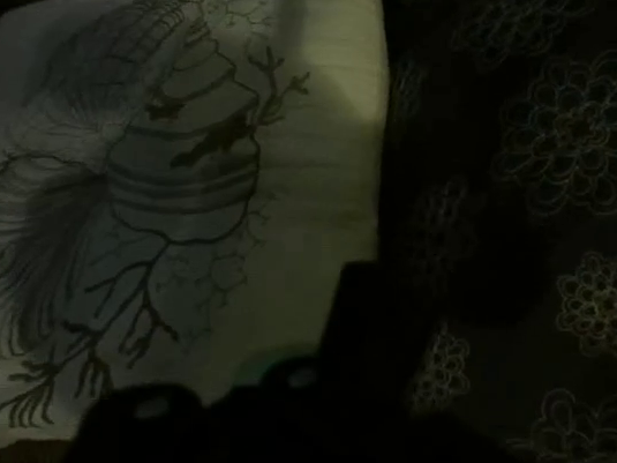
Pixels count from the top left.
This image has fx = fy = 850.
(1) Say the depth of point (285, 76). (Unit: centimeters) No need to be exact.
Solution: 56 centimeters.
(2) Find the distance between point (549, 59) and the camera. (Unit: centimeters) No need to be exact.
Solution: 47 centimeters.
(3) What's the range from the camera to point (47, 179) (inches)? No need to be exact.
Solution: 25 inches.
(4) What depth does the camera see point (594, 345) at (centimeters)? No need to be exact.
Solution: 41 centimeters.
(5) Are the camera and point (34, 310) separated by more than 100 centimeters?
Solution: No.
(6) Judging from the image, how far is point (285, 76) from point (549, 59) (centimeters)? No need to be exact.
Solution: 18 centimeters.
